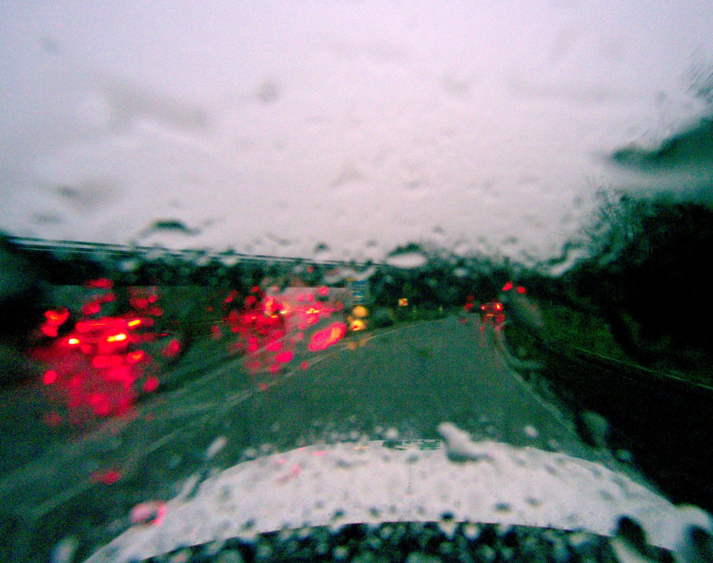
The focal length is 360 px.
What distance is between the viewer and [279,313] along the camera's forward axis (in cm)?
2248

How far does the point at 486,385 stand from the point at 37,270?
3707 centimetres

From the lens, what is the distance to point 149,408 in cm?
606

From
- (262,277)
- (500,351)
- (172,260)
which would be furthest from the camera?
(262,277)

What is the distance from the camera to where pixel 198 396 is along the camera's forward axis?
21.4ft

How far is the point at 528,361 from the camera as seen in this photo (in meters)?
8.50

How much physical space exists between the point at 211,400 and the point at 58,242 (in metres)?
33.0

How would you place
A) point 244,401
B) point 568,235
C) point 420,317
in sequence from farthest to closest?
point 420,317 > point 568,235 > point 244,401

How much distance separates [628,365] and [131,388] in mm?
9280

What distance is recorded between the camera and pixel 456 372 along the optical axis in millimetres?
7678

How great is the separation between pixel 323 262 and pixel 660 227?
33279 mm

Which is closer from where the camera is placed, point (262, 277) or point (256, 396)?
point (256, 396)

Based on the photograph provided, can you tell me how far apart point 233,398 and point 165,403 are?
1087 millimetres

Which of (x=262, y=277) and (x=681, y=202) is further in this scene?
(x=262, y=277)

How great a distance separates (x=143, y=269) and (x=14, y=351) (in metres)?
23.9

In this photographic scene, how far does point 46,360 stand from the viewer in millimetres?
12670

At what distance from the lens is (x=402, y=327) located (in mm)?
25838

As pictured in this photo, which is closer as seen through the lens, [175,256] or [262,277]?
[175,256]

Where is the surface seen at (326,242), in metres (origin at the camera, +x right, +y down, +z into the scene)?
(-3.09, -4.32, 41.73)

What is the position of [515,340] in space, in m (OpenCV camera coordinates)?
(5.86, 2.10, 12.33)

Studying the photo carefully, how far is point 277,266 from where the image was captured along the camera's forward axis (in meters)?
42.5

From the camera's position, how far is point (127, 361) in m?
13.7

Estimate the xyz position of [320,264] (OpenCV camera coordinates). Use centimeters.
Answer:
(-375, -187, 4192)
